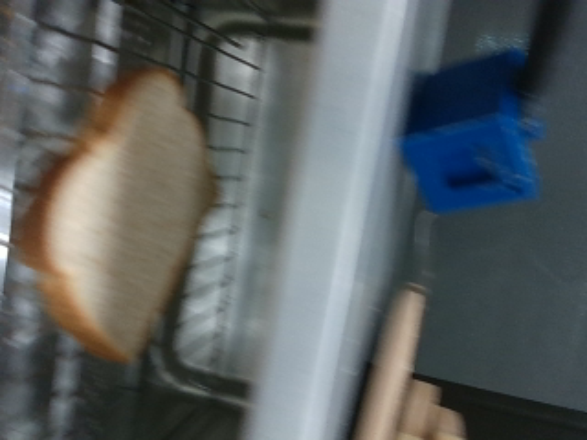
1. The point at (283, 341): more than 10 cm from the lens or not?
yes
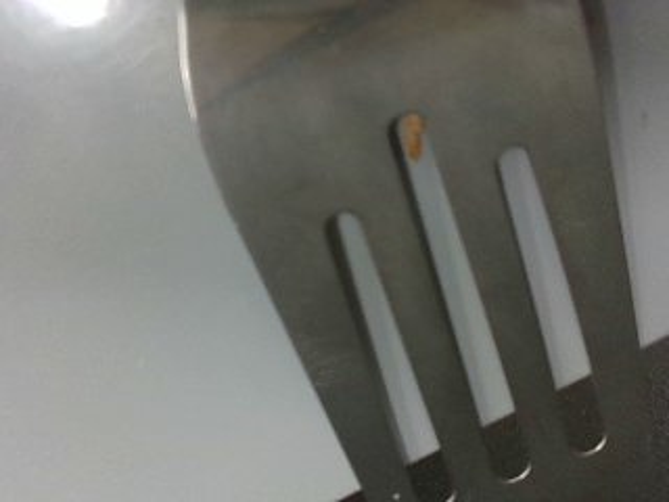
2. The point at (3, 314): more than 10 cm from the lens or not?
yes
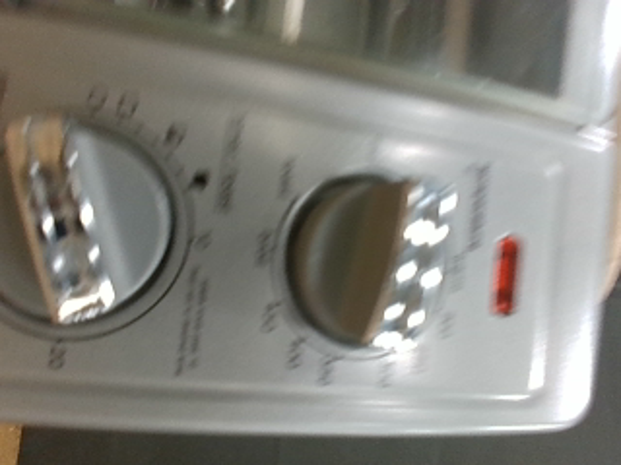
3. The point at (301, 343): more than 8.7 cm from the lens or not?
yes
